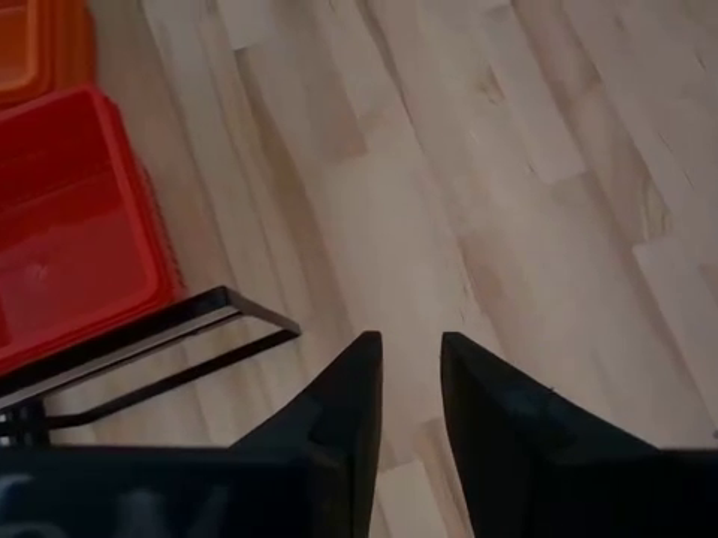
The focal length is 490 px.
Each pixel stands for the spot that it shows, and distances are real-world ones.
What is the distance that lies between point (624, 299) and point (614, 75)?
217 millimetres

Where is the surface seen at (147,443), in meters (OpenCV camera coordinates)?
(-0.175, 0.144, 0.403)

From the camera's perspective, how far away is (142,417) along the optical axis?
1.337ft

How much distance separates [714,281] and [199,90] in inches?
19.74

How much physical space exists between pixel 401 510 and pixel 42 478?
1.274ft

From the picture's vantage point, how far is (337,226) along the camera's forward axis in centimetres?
43.5

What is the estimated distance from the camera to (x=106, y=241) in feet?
0.92

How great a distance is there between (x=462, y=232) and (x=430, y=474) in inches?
8.03

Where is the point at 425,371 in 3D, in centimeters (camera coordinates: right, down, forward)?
(5.5, 8.5, 40.0)

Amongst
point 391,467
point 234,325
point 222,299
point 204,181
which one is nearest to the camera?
point 222,299

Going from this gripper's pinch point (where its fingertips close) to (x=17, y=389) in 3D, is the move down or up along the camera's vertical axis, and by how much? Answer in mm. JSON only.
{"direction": "down", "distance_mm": 43}

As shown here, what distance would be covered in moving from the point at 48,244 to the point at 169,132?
0.22 metres

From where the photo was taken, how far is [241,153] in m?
0.46

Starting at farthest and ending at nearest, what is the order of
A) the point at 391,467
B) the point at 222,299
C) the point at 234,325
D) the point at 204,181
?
the point at 204,181
the point at 234,325
the point at 391,467
the point at 222,299

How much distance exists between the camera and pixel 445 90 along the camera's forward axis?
46.0cm

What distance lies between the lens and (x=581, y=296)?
40.6 cm

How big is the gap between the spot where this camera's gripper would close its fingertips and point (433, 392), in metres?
0.30

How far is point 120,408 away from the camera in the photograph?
0.41 m

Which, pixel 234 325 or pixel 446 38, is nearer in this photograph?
pixel 234 325

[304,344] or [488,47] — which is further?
[488,47]

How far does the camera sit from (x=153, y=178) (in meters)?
0.46

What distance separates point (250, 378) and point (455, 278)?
19.4 cm

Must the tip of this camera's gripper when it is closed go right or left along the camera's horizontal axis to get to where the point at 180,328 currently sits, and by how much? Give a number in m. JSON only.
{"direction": "left", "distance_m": 0.105}

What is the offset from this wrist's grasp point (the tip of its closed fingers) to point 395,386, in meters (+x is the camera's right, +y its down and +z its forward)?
(0.017, 0.077, 0.290)

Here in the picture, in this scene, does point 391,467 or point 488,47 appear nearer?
point 391,467

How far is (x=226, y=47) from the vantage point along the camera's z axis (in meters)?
0.49

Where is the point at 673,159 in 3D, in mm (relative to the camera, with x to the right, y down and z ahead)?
(286, -100, 429)
